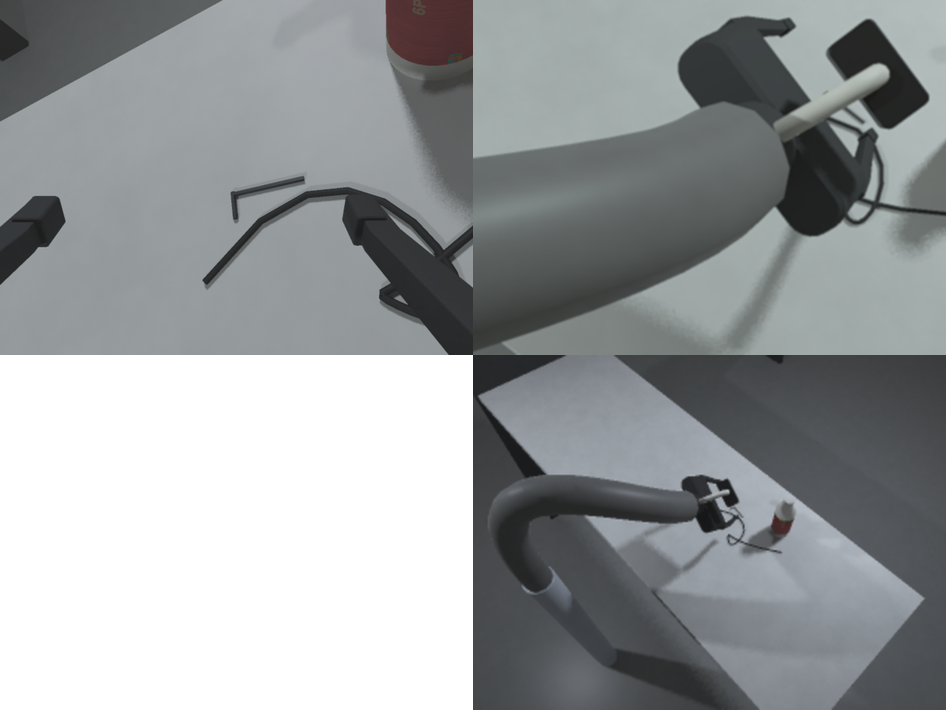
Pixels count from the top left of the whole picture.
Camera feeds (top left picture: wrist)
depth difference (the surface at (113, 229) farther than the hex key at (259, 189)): 36mm
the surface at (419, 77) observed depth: 223mm
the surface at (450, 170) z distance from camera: 200mm
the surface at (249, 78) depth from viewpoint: 273mm
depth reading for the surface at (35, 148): 335mm
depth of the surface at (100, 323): 246mm
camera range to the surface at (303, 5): 279mm
